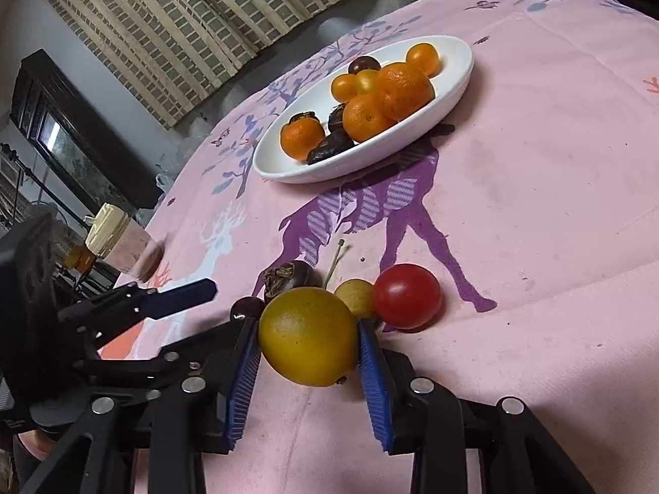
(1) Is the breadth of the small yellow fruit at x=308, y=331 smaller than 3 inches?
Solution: Yes
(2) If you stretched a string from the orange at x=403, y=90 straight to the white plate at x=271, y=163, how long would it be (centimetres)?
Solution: 18.0 centimetres
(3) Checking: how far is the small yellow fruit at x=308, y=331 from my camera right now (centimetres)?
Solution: 10.6 centimetres
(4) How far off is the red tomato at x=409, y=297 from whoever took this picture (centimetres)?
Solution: 12.5 centimetres
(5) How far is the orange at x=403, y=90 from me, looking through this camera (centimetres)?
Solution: 18.0 centimetres
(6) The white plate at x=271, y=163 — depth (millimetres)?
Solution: 327 millimetres
